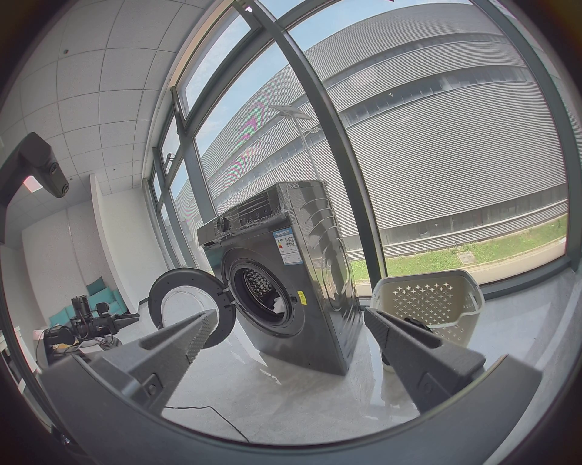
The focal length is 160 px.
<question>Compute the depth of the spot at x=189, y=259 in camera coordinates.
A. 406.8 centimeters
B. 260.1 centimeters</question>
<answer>B</answer>
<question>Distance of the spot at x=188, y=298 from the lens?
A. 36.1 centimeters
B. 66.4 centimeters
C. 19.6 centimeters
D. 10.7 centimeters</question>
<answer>B</answer>
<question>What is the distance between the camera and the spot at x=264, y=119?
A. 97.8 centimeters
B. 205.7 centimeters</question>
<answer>A</answer>
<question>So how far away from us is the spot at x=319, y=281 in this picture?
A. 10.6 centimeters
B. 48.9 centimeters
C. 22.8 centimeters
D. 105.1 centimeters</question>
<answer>B</answer>
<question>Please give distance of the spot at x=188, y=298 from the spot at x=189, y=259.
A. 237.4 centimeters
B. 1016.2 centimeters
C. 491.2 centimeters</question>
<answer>A</answer>
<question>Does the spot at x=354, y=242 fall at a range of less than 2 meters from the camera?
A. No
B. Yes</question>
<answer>B</answer>
